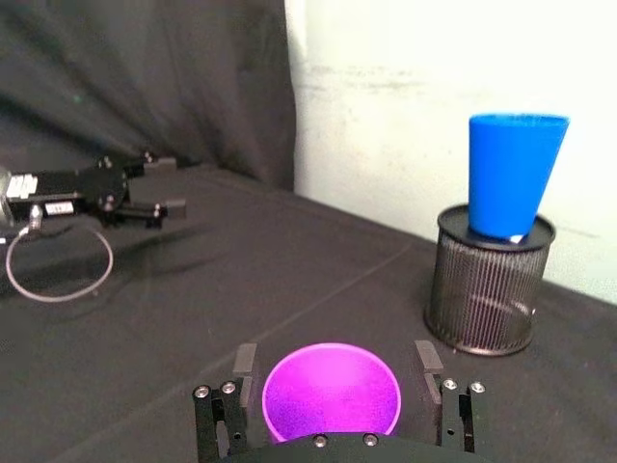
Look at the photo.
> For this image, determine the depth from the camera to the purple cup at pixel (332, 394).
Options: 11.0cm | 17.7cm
17.7cm
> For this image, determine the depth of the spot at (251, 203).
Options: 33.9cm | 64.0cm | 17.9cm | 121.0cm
64.0cm
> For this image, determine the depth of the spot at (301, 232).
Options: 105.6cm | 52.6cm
52.6cm
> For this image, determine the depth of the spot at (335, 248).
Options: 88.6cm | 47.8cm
47.8cm
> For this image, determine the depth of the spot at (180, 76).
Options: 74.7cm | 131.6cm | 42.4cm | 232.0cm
74.7cm
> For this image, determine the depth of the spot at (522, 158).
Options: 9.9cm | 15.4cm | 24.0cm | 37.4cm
24.0cm
